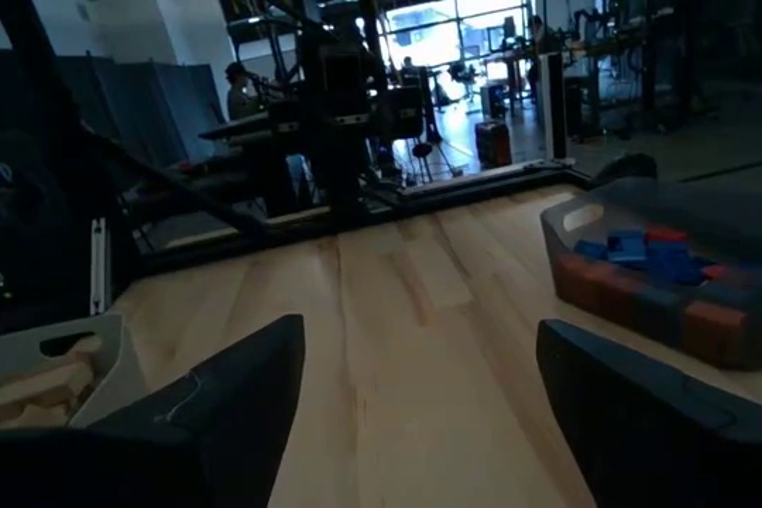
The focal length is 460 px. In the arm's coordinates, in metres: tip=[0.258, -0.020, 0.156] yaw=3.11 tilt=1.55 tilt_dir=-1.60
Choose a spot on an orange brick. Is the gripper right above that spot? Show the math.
Orange brick: pixel (711, 322)
Spot straight below the gripper: below the image
Error right in the image ≈ 0.189 m
Error up in the image ≈ 0.178 m
Image right, in the arm's axes = (cos(yaw), sin(yaw)) = (cos(3.11), sin(3.11)) = (-1.000, 0.032)
Image up, in the arm's axes = (-sin(yaw), cos(yaw)) = (-0.032, -1.000)
Move = error right * image right + error up * image up = 0.189 * (-1.000, 0.032) + 0.178 * (-0.032, -1.000) = (-0.195, -0.172) m
Goal = tip + move = (0.258, -0.020) + (-0.195, -0.172) = (0.063, -0.192) m
Distance to move = sqrt((-0.195)^2 + (-0.172)^2) = 0.260 m
Lined up (within 0.02 m)? 0.260 >= 0.02, so no
